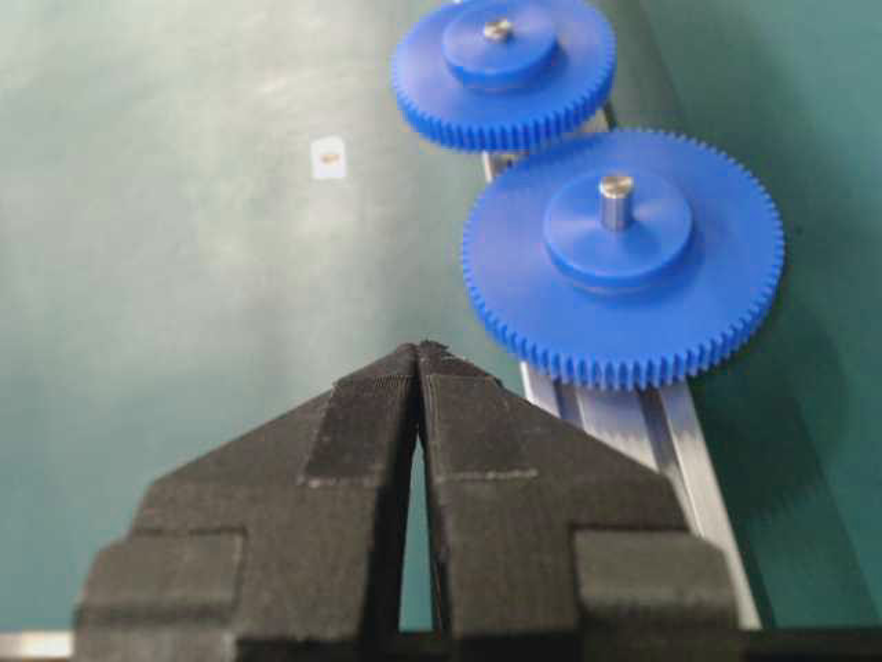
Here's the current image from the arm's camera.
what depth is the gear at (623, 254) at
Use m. 0.322 metres
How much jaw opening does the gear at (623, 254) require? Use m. 0.117 metres
